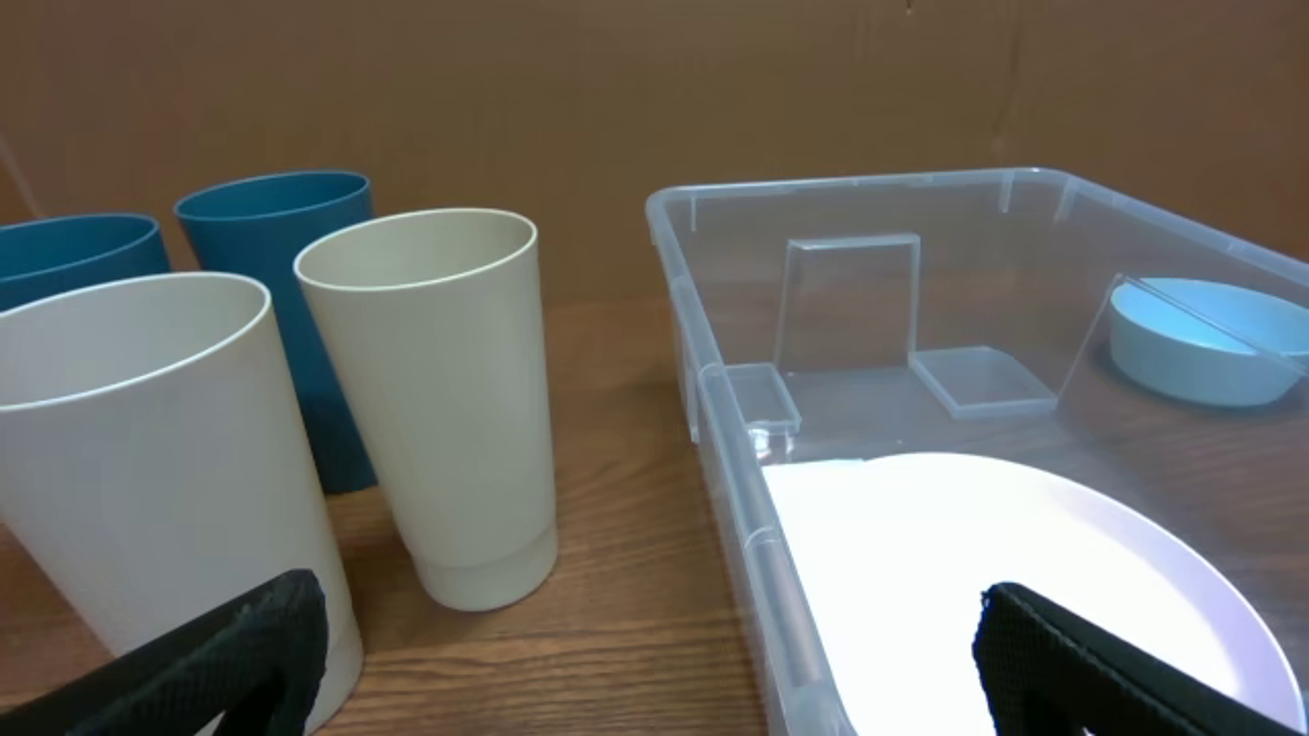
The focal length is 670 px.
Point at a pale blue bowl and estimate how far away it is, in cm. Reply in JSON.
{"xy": [1175, 354], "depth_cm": 36.4}
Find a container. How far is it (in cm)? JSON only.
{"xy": [892, 313], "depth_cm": 47.0}
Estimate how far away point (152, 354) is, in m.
0.23
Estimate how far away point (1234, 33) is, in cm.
56.8
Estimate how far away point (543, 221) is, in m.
0.58
